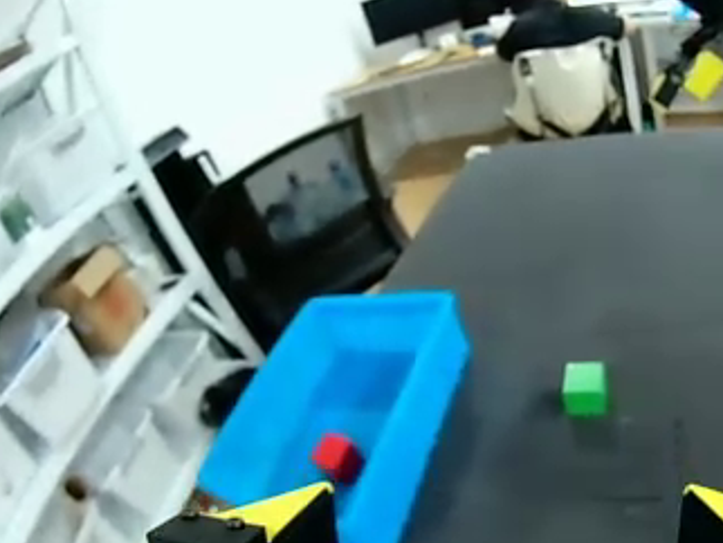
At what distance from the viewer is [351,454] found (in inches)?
14.52

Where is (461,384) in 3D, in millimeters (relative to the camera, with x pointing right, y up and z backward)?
(88, -102, -411)

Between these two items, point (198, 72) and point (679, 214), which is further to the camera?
point (198, 72)

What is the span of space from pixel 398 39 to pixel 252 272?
7.479 feet

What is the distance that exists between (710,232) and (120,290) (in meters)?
1.40

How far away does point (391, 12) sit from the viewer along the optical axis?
2.81m

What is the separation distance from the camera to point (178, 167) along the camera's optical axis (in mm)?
1755

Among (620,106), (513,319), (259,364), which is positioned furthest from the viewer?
(620,106)

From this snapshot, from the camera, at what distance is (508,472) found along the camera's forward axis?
31.4 centimetres

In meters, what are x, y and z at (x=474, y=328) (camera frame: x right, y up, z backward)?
(0.114, -0.058, -0.467)

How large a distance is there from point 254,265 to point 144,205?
0.75 meters

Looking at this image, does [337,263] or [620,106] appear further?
[620,106]

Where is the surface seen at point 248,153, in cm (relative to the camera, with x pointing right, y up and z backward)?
(-57.8, 56.9, -224.2)

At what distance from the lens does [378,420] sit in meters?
0.42

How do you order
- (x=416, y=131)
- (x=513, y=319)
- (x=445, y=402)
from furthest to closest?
(x=416, y=131)
(x=513, y=319)
(x=445, y=402)

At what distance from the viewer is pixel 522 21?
1.79m

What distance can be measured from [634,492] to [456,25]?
317.7cm

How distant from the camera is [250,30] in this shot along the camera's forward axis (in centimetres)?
221.3

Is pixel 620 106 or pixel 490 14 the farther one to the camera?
pixel 490 14

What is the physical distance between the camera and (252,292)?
1.32 metres

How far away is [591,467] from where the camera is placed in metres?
0.28

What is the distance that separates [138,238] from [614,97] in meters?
2.11

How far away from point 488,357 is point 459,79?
2984 mm
